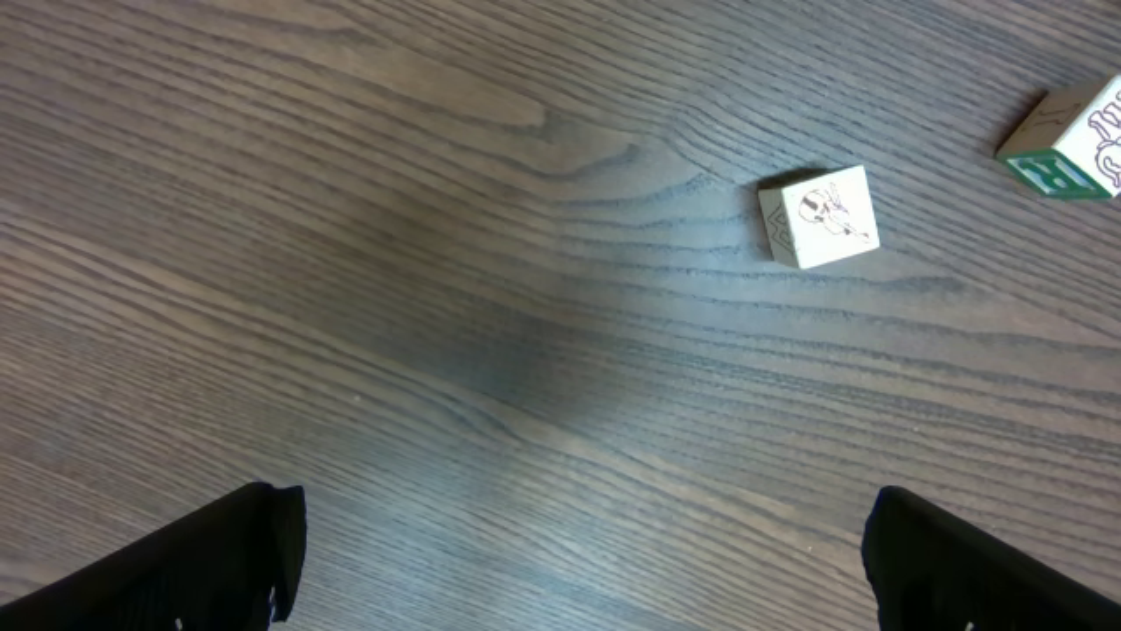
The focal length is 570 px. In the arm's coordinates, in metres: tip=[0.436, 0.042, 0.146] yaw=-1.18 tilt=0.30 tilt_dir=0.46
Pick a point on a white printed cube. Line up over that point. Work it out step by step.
White printed cube: pixel (818, 216)
Where the gripper would land: (567, 339)
Gap right in the image ~ 0.090 m
Gap up in the image ~ 0.053 m
Image right, in the arm's axes = (cos(yaw), sin(yaw)) = (cos(-1.18), sin(-1.18)) = (0.381, -0.925)
Image up, in the arm's axes = (-sin(yaw), cos(yaw)) = (0.925, 0.381)
Move = gap right * image right + gap up * image up = 0.090 * (0.381, -0.925) + 0.053 * (0.925, 0.381) = (0.083, -0.063) m
New position = tip + move = (0.436, 0.042) + (0.083, -0.063) = (0.519, -0.021) m
Distance to move = sqrt(0.083**2 + (-0.063)**2) = 0.104 m
Lined up before moving (within 0.02 m)? 0.104 >= 0.02, so no
